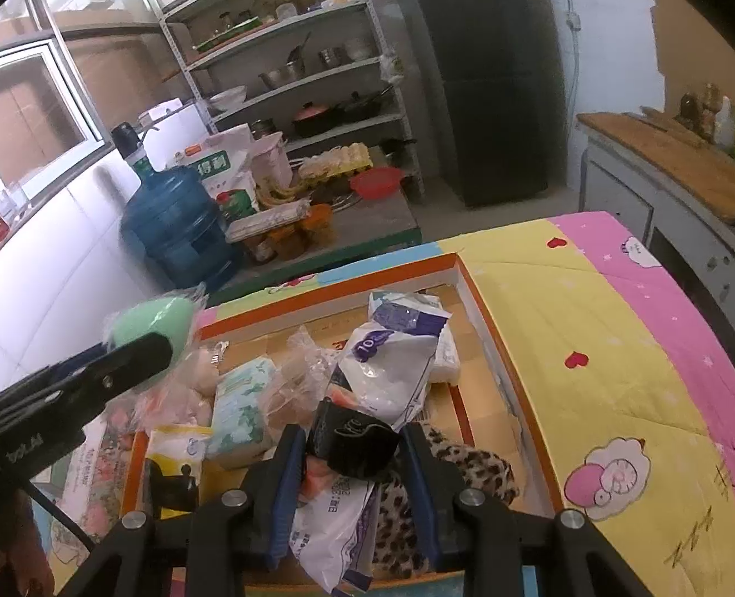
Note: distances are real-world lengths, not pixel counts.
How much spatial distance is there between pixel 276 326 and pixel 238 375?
7.5cm

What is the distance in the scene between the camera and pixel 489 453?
146mm

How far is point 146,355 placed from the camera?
129 mm

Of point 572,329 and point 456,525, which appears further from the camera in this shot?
point 572,329

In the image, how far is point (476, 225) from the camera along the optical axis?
5.702 ft

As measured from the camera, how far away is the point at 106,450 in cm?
19.5

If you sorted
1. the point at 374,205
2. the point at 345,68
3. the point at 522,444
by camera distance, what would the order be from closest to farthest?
1. the point at 522,444
2. the point at 374,205
3. the point at 345,68

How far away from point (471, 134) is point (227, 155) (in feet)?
3.89

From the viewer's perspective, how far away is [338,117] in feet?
5.68

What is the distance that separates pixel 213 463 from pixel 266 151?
1.26m

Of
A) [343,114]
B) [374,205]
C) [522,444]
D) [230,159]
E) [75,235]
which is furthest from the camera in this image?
[343,114]

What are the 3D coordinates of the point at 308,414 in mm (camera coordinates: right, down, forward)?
(-32, 63, 175)

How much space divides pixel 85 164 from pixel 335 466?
43.50 inches

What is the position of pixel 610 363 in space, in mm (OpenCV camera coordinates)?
(178, 41, 199)

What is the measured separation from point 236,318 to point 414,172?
1832 mm

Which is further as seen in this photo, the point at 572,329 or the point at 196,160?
the point at 196,160

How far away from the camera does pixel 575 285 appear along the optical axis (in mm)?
261

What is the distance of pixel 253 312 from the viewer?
29.9 centimetres

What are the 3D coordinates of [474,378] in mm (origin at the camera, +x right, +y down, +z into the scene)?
(73, 53, 219)

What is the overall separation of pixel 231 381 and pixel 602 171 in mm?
1071

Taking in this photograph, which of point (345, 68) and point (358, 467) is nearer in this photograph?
point (358, 467)

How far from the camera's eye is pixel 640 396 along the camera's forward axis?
173 millimetres

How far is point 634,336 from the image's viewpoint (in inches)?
8.15
